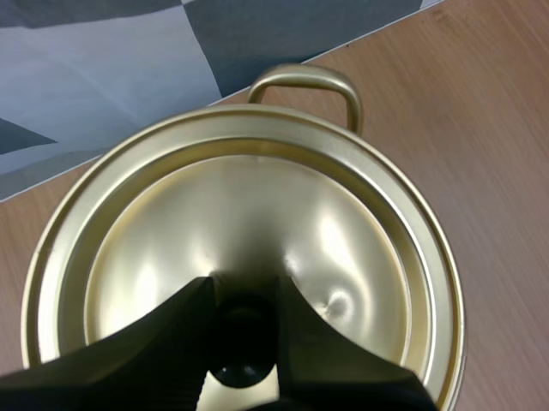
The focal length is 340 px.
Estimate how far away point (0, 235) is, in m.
0.224
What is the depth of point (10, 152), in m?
0.286
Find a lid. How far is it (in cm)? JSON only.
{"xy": [256, 190], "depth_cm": 14.4}
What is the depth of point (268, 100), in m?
0.233
